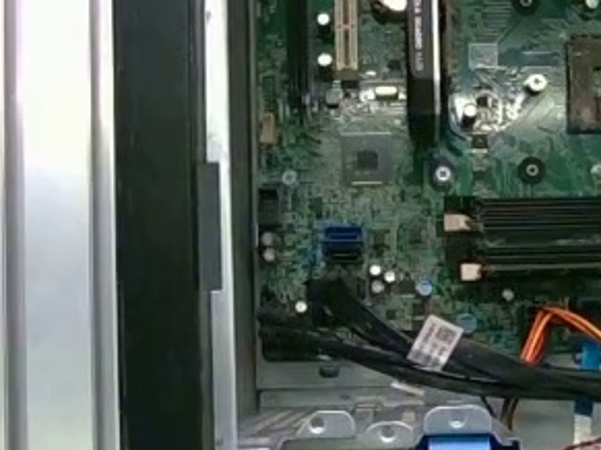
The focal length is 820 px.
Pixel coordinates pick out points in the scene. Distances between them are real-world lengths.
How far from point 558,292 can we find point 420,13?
127 mm

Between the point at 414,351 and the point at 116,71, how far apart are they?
0.448 feet

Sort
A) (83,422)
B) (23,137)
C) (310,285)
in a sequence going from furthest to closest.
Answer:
(23,137), (83,422), (310,285)

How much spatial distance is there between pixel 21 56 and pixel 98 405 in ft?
0.543

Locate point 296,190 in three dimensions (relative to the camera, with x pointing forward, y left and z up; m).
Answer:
(0.363, 0.001, 0.014)

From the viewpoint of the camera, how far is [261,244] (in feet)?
1.172

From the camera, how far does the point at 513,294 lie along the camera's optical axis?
33.5 centimetres

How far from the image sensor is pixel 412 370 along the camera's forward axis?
0.289 meters

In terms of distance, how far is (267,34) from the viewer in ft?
1.234

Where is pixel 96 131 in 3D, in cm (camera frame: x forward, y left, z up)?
(40.0, 9.2, 4.2)

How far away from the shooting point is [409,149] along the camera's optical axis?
1.182 ft

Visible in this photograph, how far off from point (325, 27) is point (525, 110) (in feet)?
0.307

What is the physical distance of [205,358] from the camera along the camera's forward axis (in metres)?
0.202

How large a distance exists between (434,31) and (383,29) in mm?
76

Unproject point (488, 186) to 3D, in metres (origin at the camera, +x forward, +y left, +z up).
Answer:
(0.353, -0.082, 0.017)

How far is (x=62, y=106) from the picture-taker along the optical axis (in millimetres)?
404

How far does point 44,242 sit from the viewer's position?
1.298ft

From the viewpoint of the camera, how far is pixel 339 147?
36.4cm

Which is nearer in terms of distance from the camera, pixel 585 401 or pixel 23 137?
pixel 585 401

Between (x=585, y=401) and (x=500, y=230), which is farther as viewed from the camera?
(x=500, y=230)

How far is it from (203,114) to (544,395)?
0.160 meters

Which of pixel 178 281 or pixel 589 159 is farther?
pixel 589 159

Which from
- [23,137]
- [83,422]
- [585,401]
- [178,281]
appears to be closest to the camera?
[178,281]
